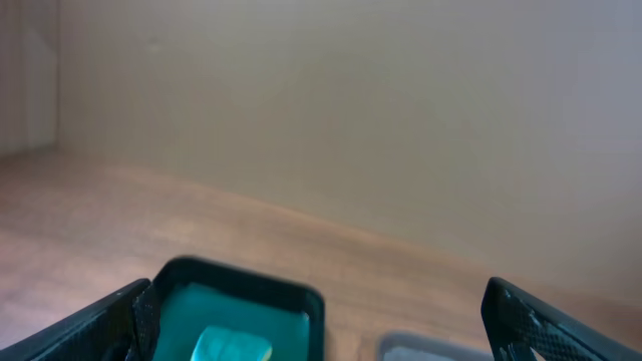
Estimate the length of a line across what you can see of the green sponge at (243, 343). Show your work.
Actual size ≈ 6.6 cm
Edges: (197, 343), (269, 343)
Size in the image = 269 - 197 = 72 px
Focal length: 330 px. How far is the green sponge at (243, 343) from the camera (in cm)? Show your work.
Distance from the camera = focal length · actual size / size in the image = 330 · 6.6 / 72 = 30.2 cm
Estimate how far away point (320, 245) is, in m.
0.563
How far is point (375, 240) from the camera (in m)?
0.633
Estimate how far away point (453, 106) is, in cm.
55.9
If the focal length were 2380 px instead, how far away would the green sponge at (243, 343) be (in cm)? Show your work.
Distance from the camera = focal length · actual size / size in the image = 2380 · 6.6 / 72 = 218.2 cm
